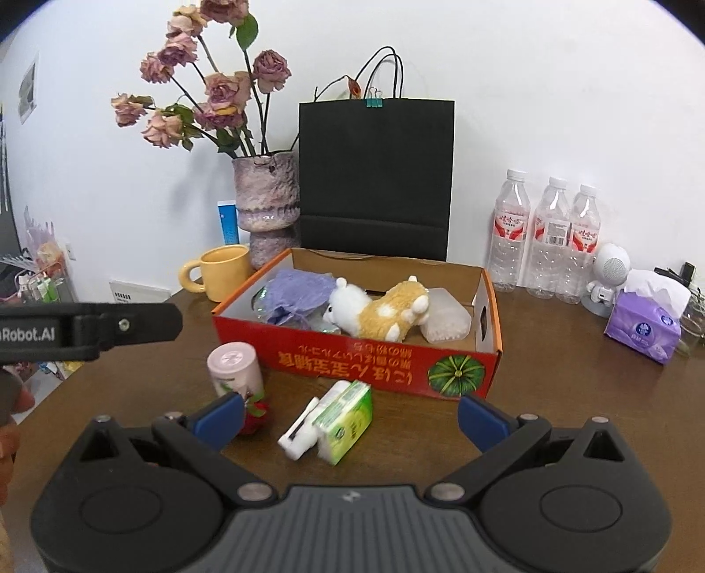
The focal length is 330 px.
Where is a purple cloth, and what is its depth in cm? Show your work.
Location: (294, 293)
Endpoints: (266, 293), (324, 304)
Size in the image = sqrt((324 - 266)**2 + (304 - 293)**2) = 59 px
Actual size ~ 8.0 cm
Depth = focal length * actual size / size in the image = 330 * 8.0 / 59 = 44.7 cm
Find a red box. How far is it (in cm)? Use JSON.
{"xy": [383, 365], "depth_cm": 33.9}
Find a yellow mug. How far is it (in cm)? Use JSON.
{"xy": [226, 267], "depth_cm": 52.4}
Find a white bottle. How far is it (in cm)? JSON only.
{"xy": [512, 207], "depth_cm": 49.7}
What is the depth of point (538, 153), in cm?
46.7
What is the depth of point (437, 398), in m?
0.347
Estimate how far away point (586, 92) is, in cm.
36.6
